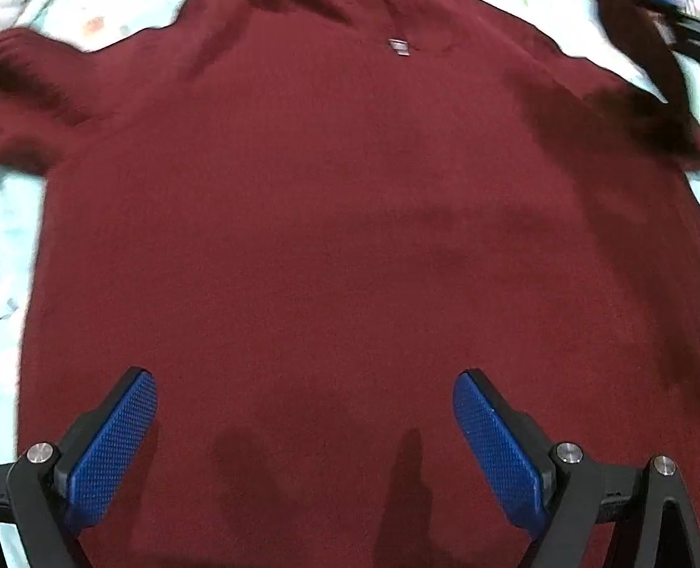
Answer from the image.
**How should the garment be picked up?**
Pinch a fabric edge and lift gently.

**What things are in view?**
A dark red garment on a light patterned surface, with black gripper fingers that have blue pads, and a dark object at the top right.

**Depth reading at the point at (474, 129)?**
The camera is 232 mm from the point at (474, 129).

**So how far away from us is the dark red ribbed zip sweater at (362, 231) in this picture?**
183 mm, roughly.

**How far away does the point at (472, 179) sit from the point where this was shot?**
210 mm, roughly.

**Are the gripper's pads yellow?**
No, the pads are blue.

